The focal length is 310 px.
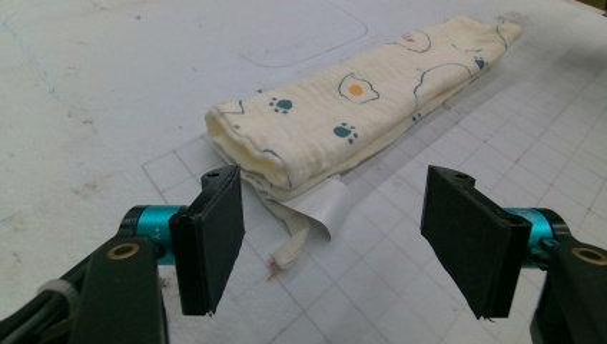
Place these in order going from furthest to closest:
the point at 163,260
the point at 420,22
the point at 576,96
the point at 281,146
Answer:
the point at 420,22 > the point at 576,96 > the point at 281,146 > the point at 163,260

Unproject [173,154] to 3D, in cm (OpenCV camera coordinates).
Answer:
(-7.8, -1.1, 18.6)

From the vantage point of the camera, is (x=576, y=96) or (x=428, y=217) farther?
(x=576, y=96)

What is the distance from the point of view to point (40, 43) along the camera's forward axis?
0.242 m

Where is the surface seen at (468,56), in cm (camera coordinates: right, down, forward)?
(13.9, -9.7, 26.0)

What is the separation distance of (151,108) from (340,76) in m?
0.131

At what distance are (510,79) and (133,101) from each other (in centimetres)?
32.1

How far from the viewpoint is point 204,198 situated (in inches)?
3.12

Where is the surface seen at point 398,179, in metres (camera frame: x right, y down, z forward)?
(0.059, 0.005, 0.193)

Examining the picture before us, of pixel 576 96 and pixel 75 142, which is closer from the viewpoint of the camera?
pixel 75 142

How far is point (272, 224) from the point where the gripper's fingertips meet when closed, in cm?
6.0

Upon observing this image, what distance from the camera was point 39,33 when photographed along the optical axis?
25.1cm

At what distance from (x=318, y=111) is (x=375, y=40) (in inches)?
6.29

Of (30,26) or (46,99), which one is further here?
(30,26)

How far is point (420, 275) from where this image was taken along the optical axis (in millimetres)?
155

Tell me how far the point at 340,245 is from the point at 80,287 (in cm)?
11.7

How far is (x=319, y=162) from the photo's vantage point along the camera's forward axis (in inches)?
6.29

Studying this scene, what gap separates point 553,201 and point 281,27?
0.860ft

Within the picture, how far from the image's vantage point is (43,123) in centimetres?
19.0

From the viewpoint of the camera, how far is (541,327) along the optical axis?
0.224 ft

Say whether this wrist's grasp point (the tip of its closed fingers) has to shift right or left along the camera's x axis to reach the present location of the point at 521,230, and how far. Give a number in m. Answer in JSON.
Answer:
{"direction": "right", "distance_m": 0.038}

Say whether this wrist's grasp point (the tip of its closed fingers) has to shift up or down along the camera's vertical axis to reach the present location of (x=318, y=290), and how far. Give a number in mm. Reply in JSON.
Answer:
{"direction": "down", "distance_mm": 47}

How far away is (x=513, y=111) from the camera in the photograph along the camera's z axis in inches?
10.07

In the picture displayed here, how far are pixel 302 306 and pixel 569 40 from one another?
436 mm

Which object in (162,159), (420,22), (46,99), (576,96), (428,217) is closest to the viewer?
(428,217)

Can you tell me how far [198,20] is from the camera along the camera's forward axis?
0.292 m

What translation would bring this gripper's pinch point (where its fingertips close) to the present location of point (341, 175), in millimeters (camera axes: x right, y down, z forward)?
(13, -5, 77)
